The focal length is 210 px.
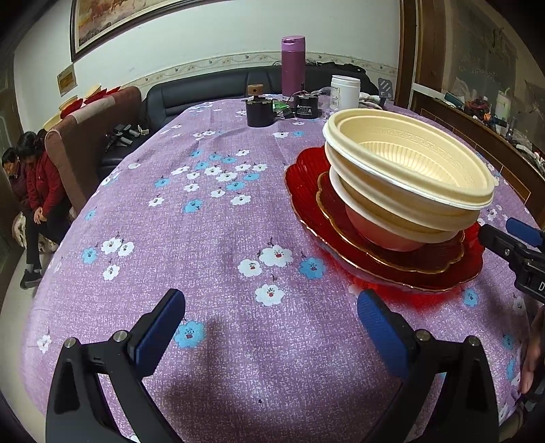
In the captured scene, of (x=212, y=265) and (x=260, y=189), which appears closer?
(x=212, y=265)

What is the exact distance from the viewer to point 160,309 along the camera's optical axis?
0.280 ft

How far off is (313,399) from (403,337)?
68 millimetres

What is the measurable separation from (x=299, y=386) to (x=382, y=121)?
0.23 m

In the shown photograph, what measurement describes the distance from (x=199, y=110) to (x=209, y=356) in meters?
0.66

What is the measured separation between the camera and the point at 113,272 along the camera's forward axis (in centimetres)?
15.4

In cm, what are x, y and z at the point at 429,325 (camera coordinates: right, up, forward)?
(12.0, -7.3, 11.3)

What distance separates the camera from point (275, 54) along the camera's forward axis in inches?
48.94

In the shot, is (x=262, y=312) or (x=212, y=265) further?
(x=212, y=265)

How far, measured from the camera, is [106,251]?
0.17 meters

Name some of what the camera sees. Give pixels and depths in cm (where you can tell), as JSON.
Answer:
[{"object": "white jar", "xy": [345, 92], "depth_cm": 45.1}, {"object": "purple flask", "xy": [293, 65], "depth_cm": 41.4}, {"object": "purple flowered tablecloth", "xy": [211, 218], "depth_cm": 20.6}, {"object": "small dark pot", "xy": [260, 111], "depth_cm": 38.1}, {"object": "large red plate", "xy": [300, 191], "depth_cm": 16.9}, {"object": "pinkish bowl", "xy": [382, 232]}]

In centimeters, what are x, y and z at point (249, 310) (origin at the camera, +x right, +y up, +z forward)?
(-1.5, -5.6, 13.6)

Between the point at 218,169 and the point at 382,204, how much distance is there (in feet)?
0.75

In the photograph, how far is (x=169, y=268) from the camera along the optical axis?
6.41 inches

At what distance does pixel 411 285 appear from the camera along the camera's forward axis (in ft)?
0.32

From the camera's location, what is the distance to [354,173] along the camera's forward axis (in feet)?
0.36

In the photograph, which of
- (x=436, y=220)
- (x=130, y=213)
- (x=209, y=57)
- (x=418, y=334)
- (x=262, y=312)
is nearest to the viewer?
(x=418, y=334)

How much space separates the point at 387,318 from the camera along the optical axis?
0.08 metres
